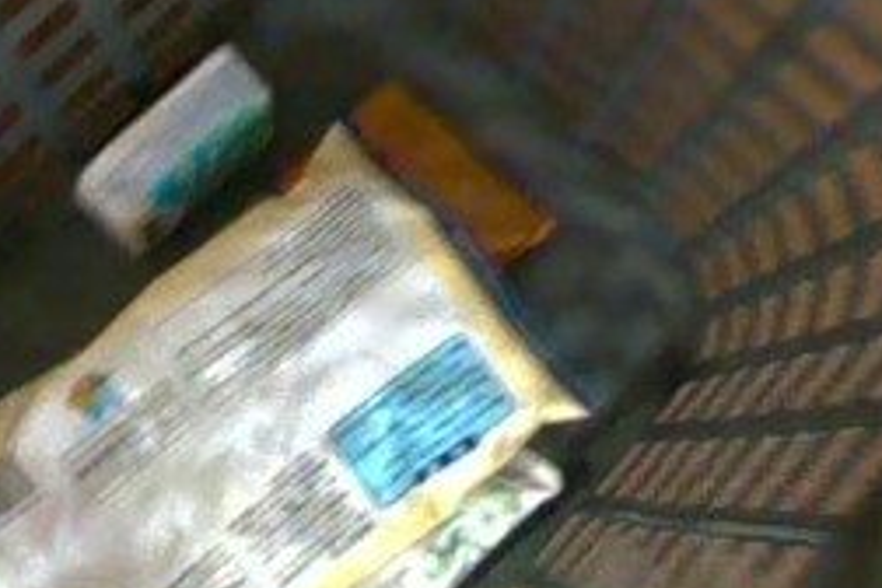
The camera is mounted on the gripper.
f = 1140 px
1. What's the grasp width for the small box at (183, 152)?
Approx. 3.8 cm.
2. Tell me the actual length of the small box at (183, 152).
Approx. 7.7 cm.
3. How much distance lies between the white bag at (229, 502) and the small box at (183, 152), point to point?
Approx. 12.5 cm.
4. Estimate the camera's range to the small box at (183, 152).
Approx. 40.4 cm.
